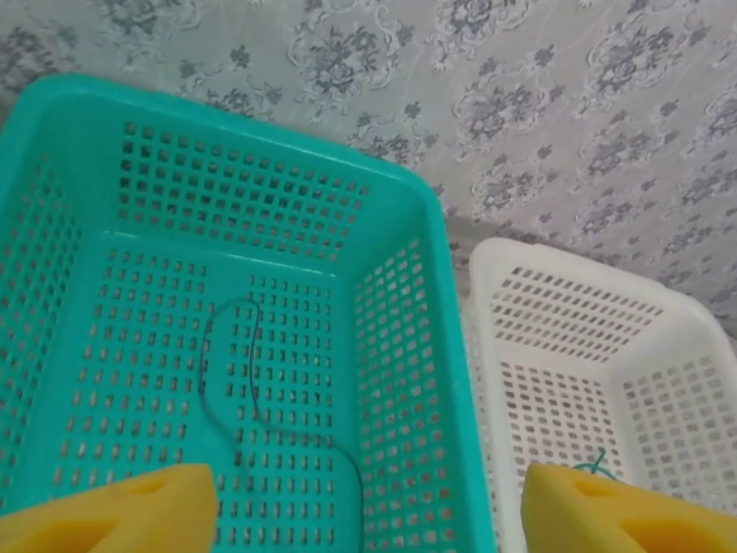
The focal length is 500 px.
Query: which way does the teal basket at (131,209) move in the image to get to the white basket at (593,358), up or down?
Options: down | up
Result: down
Query: Is a 200 mm forward movement of the gripper going to overshoot the white basket at (593,358) with the fingertips?
Options: No | Yes
Result: No
Query: Which side of the image would the white basket at (593,358) move toward on its way to the teal basket at (131,209), the left or the right?
Options: left | right
Result: left
Query: Advancing 500 mm: do the gripper fingertips stop short of the teal basket at (131,209)?
Options: Yes | No
Result: No
